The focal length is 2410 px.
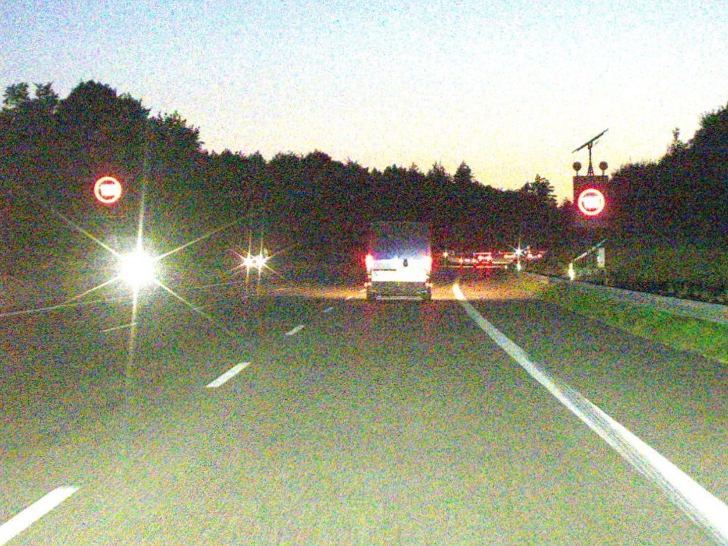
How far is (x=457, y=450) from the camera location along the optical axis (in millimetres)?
18293

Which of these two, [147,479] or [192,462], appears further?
[192,462]

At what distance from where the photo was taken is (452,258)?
72647 mm

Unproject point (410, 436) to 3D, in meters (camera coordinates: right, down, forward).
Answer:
(0.37, 1.32, 19.59)

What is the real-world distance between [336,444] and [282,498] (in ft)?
13.6

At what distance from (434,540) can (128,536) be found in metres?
1.61

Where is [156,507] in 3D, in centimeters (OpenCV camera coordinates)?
(-122, 137, 1415)

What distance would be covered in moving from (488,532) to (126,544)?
2007mm

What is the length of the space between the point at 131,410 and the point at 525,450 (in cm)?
534

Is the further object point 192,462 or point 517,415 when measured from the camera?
point 517,415

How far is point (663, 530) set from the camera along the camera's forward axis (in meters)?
13.3

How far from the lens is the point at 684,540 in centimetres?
1281

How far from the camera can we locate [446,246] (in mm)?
72566

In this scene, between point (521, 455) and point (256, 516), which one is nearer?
point (256, 516)

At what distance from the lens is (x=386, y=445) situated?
18801 millimetres

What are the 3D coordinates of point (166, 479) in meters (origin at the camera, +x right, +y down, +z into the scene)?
(-1.30, 1.35, 15.87)

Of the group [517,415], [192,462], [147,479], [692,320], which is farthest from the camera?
[692,320]

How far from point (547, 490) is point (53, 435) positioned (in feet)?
17.9

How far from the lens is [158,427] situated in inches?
802

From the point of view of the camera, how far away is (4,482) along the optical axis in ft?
51.3

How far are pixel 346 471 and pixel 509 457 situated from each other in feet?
5.06

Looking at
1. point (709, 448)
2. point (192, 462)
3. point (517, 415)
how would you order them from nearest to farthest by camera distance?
1. point (192, 462)
2. point (709, 448)
3. point (517, 415)

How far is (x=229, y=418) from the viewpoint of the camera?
21.5 meters
